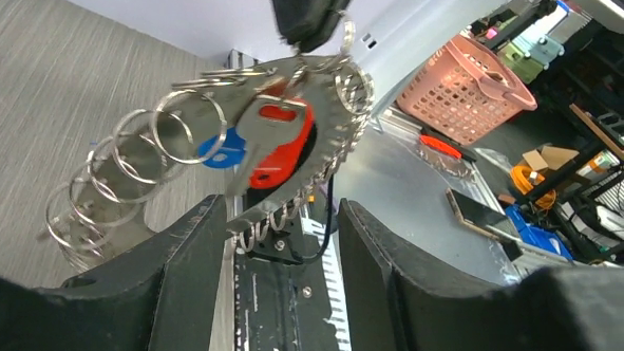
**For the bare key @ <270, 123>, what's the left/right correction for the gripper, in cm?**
left 0.3 centimetres

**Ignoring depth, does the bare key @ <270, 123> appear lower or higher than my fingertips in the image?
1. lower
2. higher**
2. higher

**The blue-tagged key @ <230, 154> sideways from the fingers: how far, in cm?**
left 1.8 centimetres

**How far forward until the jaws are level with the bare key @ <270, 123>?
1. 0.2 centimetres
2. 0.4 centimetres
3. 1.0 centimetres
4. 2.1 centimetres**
4. 2.1 centimetres

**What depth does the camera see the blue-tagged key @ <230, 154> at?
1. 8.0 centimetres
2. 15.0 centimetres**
2. 15.0 centimetres

